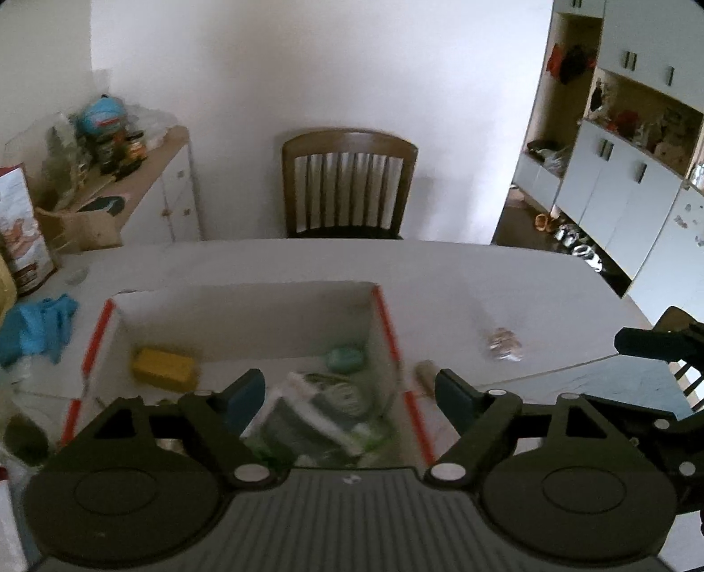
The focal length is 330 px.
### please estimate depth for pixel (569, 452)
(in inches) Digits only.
2.1

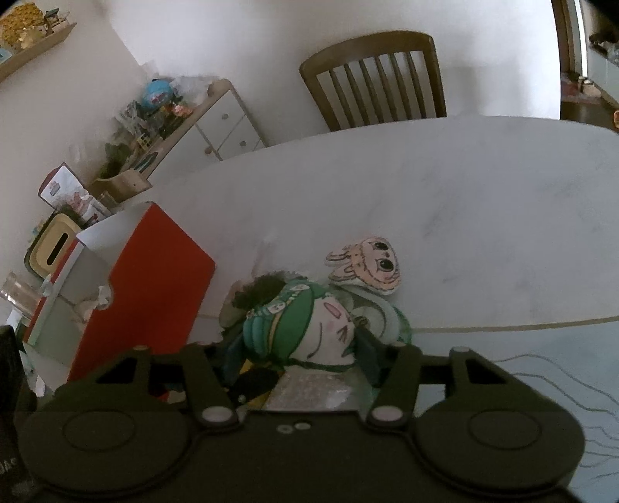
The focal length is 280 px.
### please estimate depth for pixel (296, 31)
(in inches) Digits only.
29.5

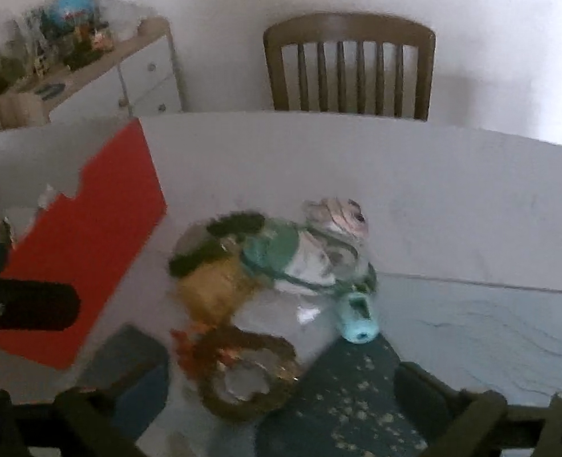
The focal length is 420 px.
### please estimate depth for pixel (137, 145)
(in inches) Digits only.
14.7

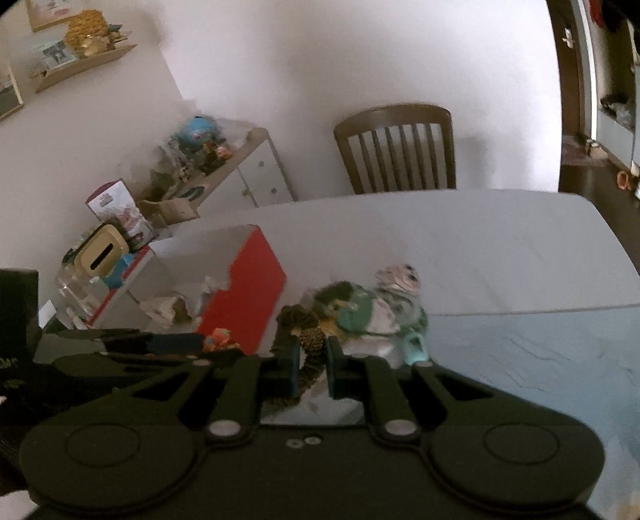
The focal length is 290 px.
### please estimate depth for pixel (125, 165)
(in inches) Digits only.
32.8

